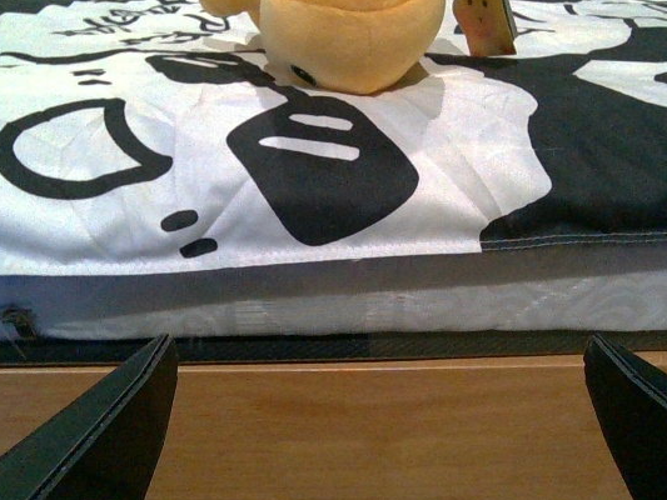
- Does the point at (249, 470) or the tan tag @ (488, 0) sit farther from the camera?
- The tan tag @ (488, 0).
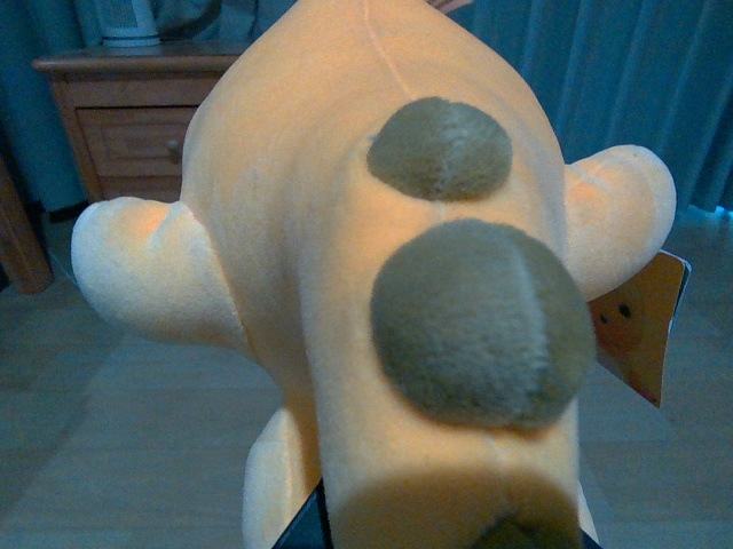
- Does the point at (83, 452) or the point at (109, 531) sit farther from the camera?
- The point at (83, 452).
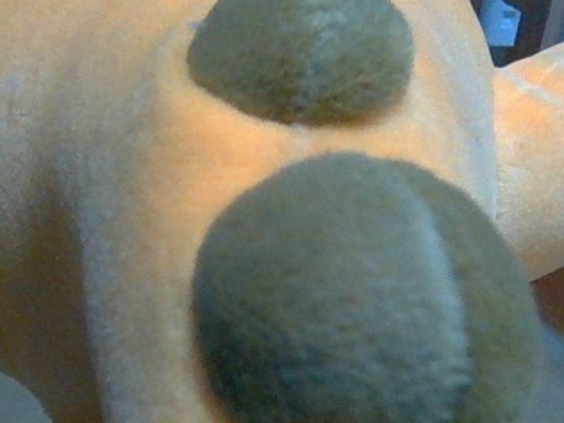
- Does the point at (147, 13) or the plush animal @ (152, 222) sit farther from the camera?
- The point at (147, 13).
